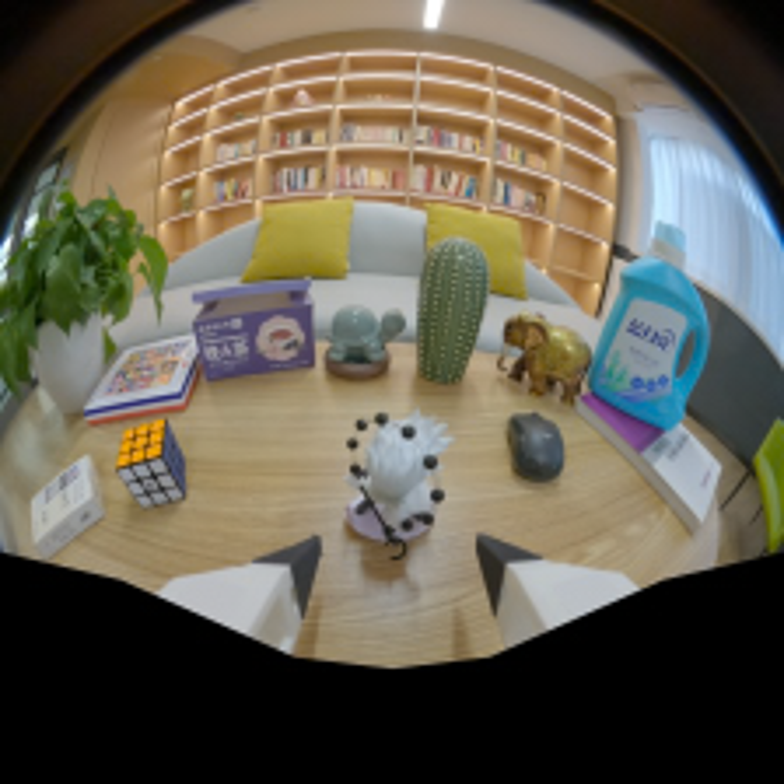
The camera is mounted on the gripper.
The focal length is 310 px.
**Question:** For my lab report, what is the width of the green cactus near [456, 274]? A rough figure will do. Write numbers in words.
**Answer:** Seventy-three millimetres.

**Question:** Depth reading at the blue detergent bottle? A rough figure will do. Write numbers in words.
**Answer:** Two hundred seventy millimetres.

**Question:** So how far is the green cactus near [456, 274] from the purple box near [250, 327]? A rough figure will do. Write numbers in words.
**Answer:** Two hundred fifty-four millimetres.

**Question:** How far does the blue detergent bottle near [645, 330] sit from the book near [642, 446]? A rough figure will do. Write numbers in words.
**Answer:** One hundred forty-one millimetres.

